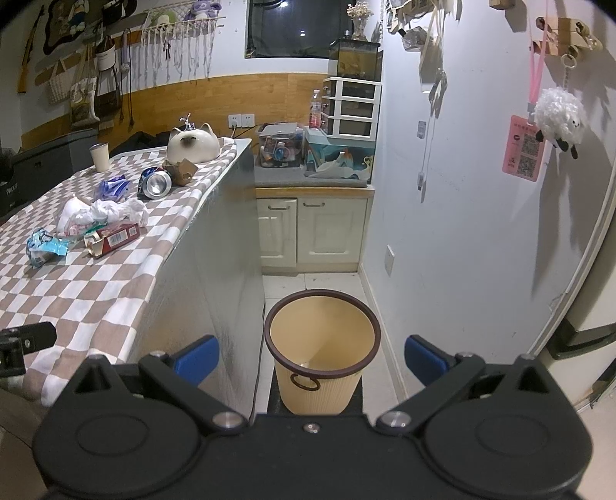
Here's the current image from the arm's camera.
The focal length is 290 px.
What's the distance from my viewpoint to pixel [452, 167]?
64.5 cm
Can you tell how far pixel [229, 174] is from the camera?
72.3 cm
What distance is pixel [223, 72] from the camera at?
141.6 cm
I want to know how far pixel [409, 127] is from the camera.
87.9 cm
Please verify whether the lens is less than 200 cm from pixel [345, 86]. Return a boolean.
True
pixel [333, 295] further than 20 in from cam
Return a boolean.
True
